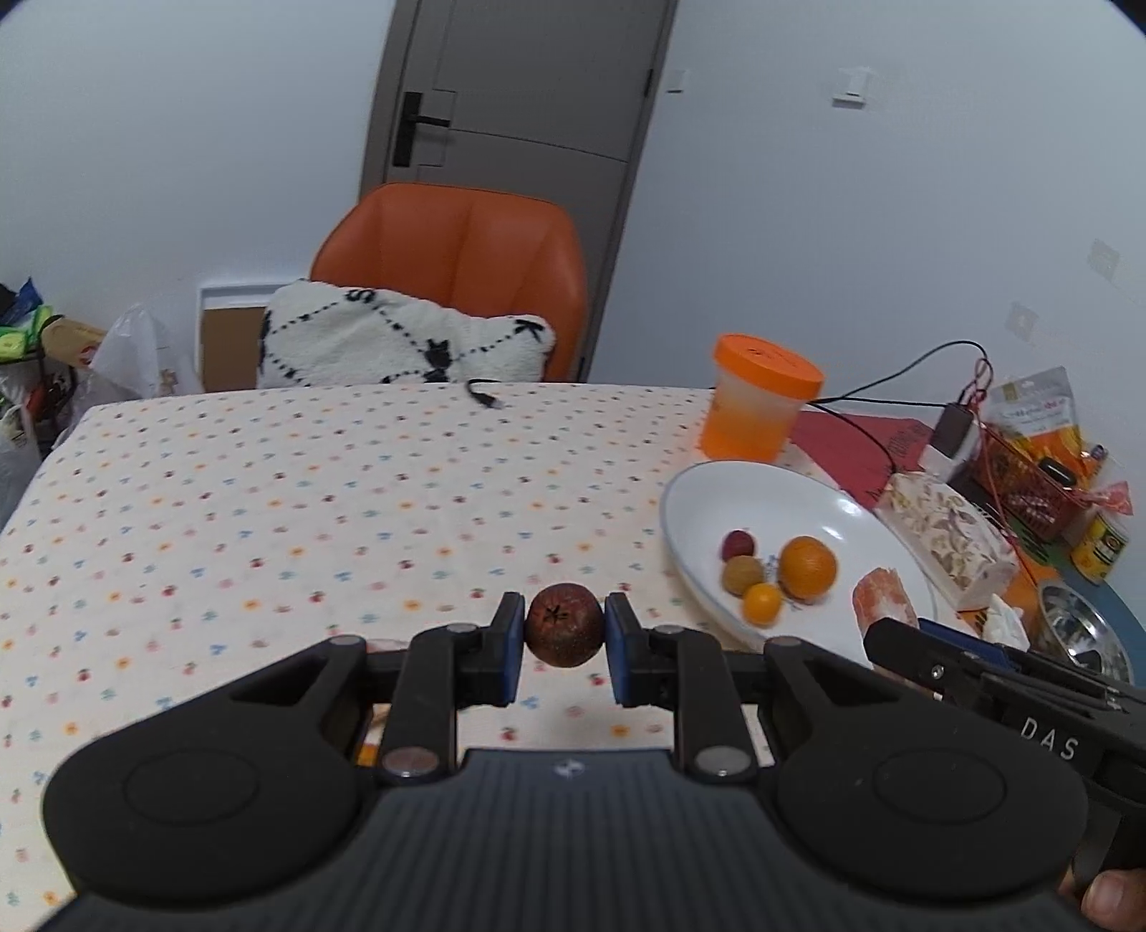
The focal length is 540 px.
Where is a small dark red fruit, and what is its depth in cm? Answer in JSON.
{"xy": [564, 624], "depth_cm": 13.6}
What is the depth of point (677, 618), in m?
0.294
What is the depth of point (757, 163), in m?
1.090
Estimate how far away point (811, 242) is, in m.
0.999
